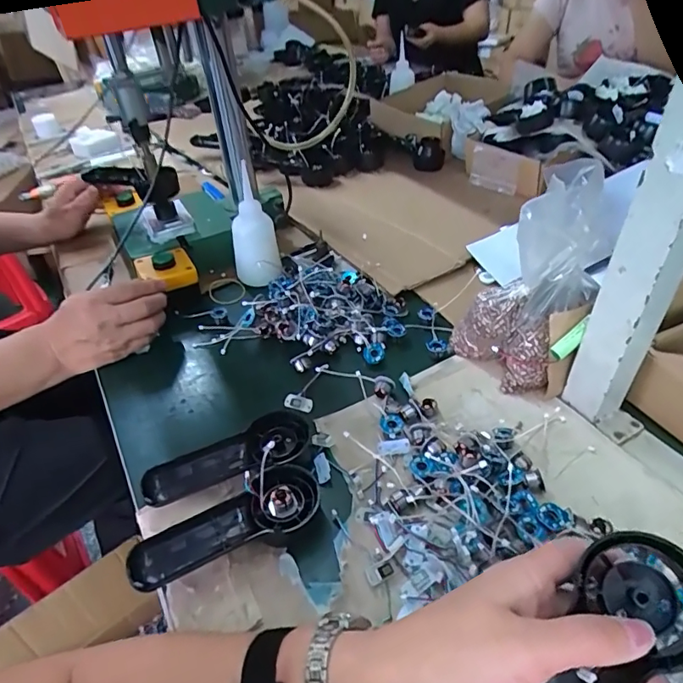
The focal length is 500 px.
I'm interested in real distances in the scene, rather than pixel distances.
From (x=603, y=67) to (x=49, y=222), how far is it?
1195mm

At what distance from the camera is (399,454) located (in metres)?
0.461

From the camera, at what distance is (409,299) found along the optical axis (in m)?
0.652

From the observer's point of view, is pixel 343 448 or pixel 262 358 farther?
pixel 262 358

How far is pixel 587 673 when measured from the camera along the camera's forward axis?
9.64 inches

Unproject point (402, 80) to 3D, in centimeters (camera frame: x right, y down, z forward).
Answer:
(15.6, -66.6, 126.6)

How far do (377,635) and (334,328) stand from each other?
1.206 feet

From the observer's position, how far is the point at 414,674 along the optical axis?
232 mm

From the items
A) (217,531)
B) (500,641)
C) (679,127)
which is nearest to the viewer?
(500,641)

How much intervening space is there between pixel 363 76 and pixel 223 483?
1381 mm

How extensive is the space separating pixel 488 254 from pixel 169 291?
17.39 inches

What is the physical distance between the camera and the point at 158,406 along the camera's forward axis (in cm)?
54.2

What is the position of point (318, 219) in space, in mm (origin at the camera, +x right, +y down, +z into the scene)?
(-41, -214, 868)

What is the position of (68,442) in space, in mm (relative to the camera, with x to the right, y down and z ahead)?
(-409, 152, 745)

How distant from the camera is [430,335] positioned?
0.594 meters

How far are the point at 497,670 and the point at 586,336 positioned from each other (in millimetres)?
317

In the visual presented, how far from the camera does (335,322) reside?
584mm

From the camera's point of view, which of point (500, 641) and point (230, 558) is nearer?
point (500, 641)

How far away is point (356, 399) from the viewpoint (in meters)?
0.520

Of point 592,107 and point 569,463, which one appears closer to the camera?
point 569,463

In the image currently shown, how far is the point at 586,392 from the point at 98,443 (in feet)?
2.166

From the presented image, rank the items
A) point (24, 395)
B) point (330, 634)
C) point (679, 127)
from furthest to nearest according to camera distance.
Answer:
point (24, 395) > point (679, 127) > point (330, 634)

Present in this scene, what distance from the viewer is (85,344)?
569 mm
